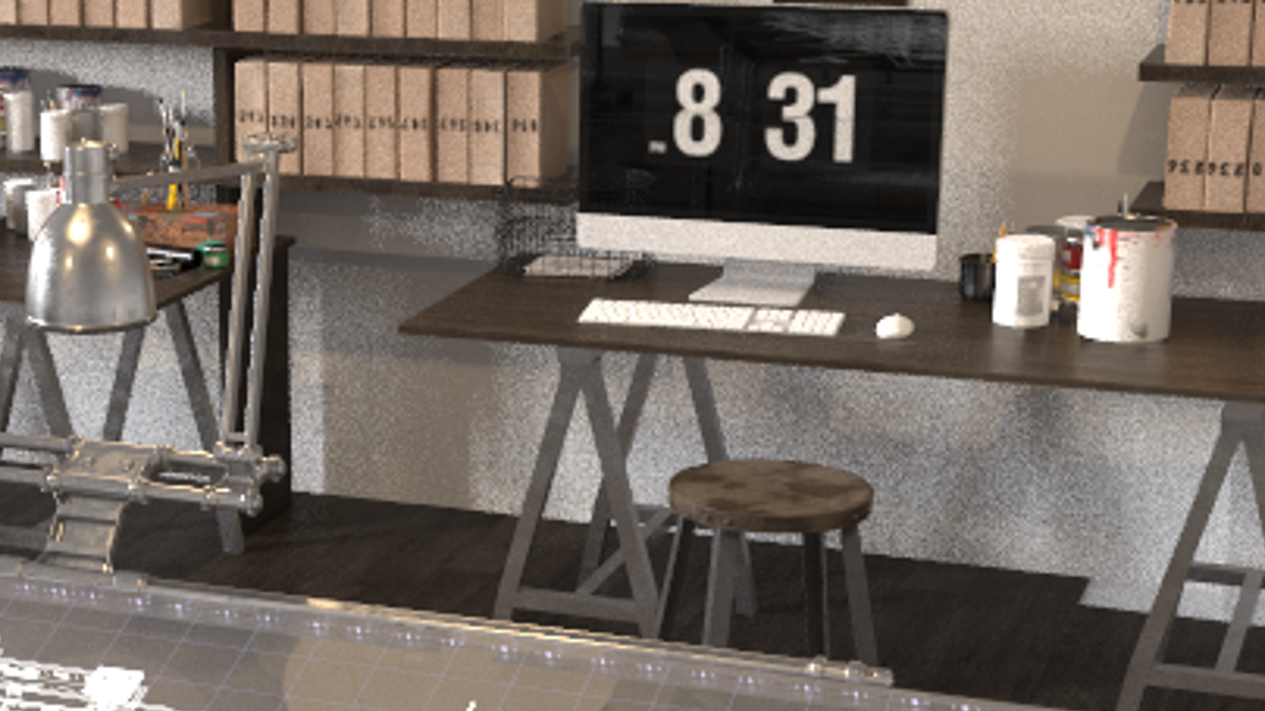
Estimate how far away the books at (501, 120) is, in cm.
535.5
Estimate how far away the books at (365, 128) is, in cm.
547.4
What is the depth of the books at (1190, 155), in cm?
484.1
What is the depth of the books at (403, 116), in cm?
544.9
